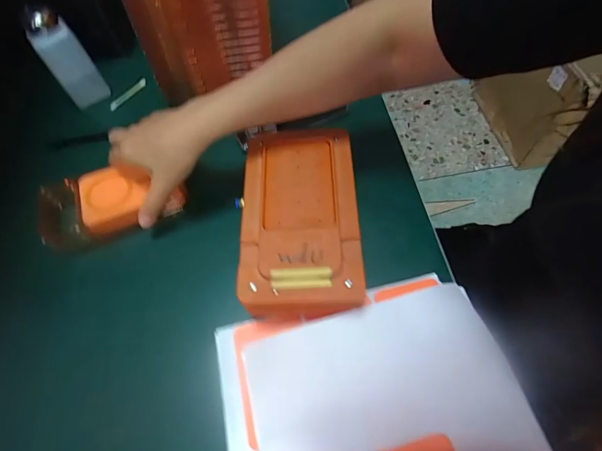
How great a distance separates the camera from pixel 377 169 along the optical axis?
42.5 centimetres

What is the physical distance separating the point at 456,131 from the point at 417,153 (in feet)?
0.71

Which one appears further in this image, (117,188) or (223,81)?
(223,81)

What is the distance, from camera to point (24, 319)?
457mm

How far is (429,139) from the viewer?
1.48 m

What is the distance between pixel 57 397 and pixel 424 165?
1.31 metres

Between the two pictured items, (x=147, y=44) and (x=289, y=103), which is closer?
(x=289, y=103)

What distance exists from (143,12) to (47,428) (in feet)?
1.69

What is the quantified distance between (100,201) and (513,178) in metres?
1.40

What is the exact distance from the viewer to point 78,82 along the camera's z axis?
504 millimetres

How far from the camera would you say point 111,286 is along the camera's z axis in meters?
0.52

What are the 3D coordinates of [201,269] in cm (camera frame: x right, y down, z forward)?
(-16.0, 7.1, 56.0)

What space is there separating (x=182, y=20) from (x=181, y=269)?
1.137ft

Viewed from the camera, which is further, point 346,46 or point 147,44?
point 147,44

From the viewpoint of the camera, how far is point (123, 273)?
52.7 centimetres

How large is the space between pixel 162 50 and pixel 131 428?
497 millimetres

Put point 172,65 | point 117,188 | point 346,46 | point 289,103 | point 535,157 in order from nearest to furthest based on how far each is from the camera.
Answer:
point 346,46
point 289,103
point 117,188
point 172,65
point 535,157

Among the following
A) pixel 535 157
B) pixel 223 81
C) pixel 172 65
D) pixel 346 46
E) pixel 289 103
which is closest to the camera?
pixel 346 46

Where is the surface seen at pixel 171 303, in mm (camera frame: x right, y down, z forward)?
(-203, 121, 546)

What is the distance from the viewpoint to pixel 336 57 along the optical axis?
1.032 feet

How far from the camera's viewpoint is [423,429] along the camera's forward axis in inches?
11.93

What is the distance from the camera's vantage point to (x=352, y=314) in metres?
0.34

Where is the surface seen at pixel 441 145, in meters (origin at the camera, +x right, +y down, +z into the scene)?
(0.580, -0.333, 1.446)
